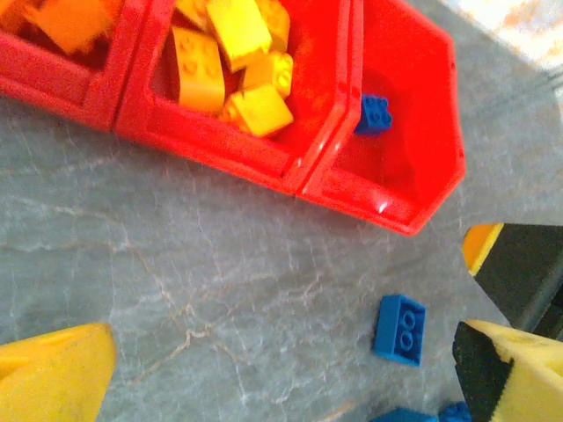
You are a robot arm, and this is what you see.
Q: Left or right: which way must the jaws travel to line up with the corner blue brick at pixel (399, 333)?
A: Right
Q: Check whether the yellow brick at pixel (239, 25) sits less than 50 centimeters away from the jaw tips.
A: Yes
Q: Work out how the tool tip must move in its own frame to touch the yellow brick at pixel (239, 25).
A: 2.9 centimeters to the left / 8.4 centimeters up / 19.0 centimeters forward
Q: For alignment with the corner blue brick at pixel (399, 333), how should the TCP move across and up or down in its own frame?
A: 9.2 centimeters to the right / 13.1 centimeters down
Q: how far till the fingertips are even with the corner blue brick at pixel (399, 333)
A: Approximately 13.3 centimeters
